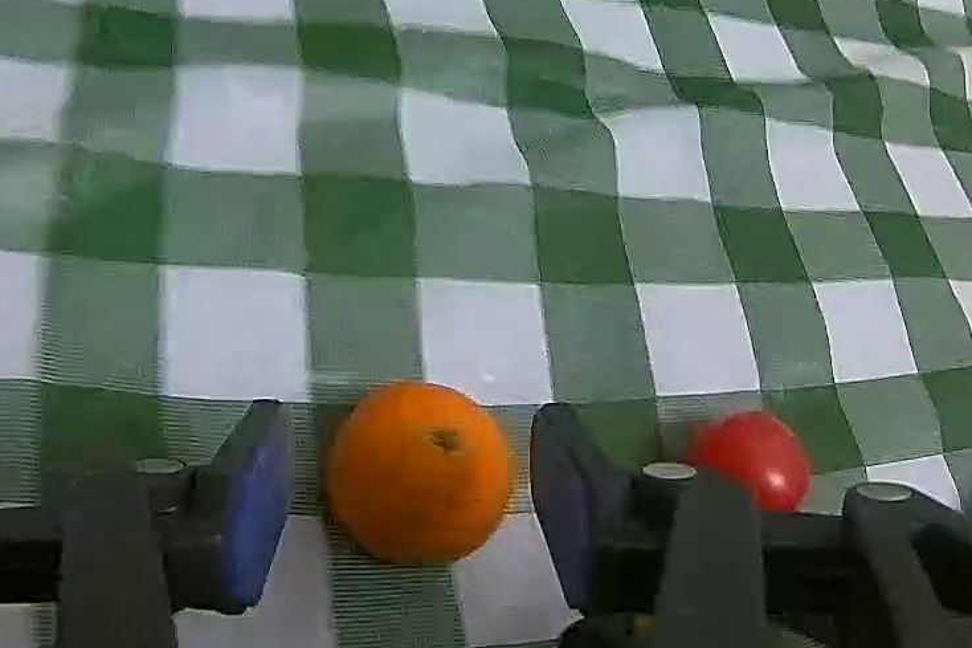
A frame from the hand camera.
Looking through the camera, the red tomato is about 22.1 cm away.
In reality, the orange is 3.8 cm wide.
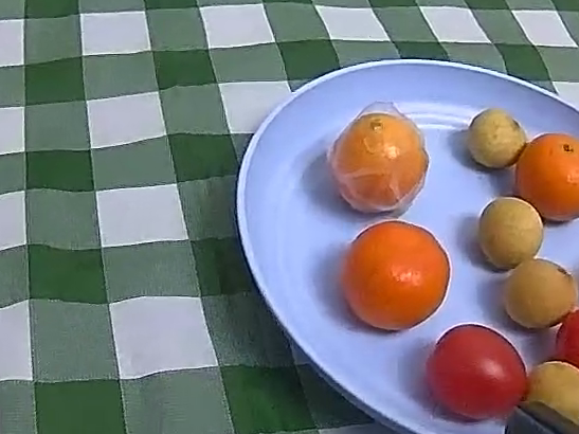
Looking through the camera, the blue plate is about 30.4 cm away.
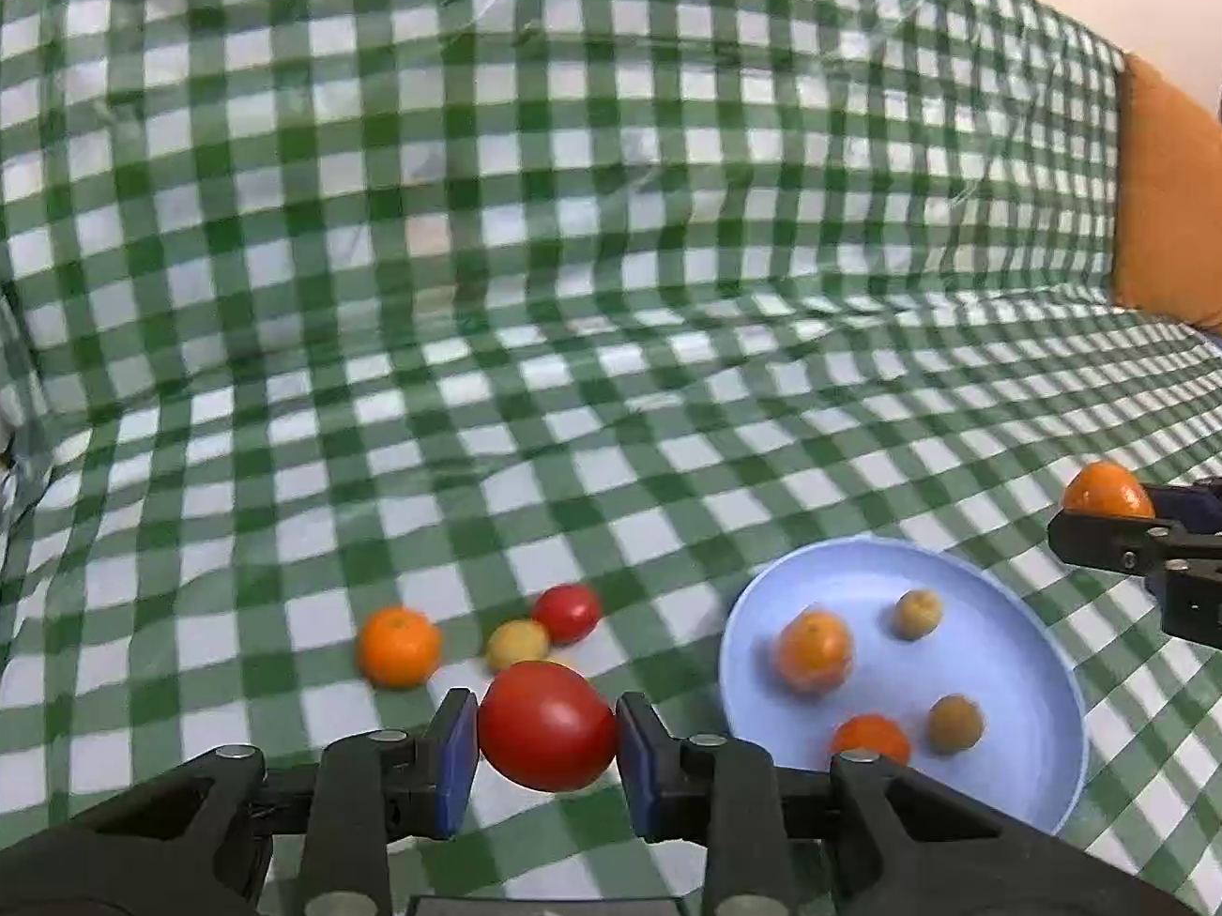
Looking through the camera, the checked cloth is about 51.8 cm away.
